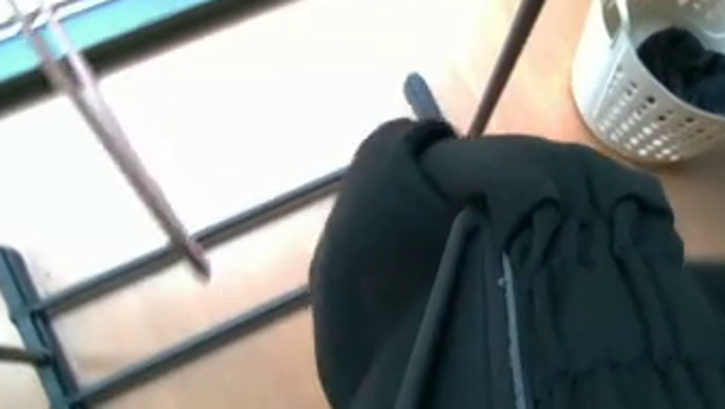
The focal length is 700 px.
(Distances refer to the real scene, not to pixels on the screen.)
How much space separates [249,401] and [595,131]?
0.79m

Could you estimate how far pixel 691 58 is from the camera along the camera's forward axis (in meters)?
1.33

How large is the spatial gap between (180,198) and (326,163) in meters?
0.26

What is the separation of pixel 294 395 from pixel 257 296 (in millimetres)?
181

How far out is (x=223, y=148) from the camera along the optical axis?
1.32 m

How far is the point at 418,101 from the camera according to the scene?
1.32 meters

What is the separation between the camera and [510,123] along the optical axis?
1.35 metres

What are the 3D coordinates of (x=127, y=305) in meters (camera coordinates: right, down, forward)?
(-0.390, 0.172, 1.243)

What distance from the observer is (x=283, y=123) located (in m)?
1.34

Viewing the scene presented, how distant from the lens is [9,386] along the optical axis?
47.66 inches

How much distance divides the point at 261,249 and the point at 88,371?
0.34 m

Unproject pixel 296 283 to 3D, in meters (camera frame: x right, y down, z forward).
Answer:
(-0.111, 0.139, 1.246)

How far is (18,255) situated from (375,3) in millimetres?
780

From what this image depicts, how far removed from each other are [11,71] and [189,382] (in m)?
0.60

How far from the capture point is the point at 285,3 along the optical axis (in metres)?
1.40

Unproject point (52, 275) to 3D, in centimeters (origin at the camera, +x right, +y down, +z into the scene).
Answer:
(-51.2, 12.1, 125.8)

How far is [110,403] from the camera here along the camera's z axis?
3.938 ft

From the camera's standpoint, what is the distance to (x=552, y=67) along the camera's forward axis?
4.569 feet
